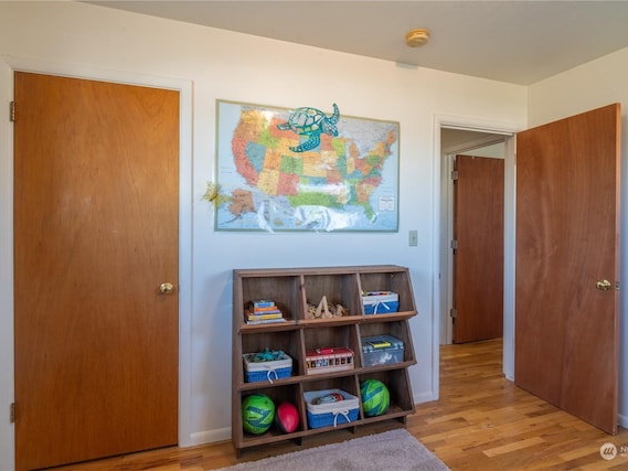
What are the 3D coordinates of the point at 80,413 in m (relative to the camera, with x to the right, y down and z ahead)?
(-1.21, 0.92, 2.06)

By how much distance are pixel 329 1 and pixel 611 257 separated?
2.16 meters

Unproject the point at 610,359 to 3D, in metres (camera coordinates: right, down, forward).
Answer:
(1.79, 0.74, 2.27)

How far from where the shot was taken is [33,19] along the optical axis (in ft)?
6.43

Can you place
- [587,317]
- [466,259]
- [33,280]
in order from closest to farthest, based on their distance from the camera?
1. [33,280]
2. [587,317]
3. [466,259]

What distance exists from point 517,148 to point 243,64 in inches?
83.5

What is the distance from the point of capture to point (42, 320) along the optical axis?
6.57ft

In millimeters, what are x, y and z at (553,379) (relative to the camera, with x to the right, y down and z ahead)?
(1681, 1014, 2665)

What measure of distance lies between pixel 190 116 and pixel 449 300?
3187mm

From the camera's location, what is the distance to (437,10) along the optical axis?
1.98 meters

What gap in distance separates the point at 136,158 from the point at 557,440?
9.41 ft

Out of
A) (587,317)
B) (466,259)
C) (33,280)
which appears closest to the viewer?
(33,280)

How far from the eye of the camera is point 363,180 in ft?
8.32

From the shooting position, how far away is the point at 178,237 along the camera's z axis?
7.18 feet

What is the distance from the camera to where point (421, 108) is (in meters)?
2.71

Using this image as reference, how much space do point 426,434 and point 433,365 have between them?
1.83 feet

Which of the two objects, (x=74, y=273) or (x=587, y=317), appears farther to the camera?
(x=587, y=317)

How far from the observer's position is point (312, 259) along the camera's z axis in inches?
96.0

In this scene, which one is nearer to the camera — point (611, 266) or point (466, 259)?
point (611, 266)

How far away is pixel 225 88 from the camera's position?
7.41 ft

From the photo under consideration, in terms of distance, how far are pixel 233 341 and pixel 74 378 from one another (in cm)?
81

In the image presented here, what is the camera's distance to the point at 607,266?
2288 mm

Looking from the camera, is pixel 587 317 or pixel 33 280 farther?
pixel 587 317
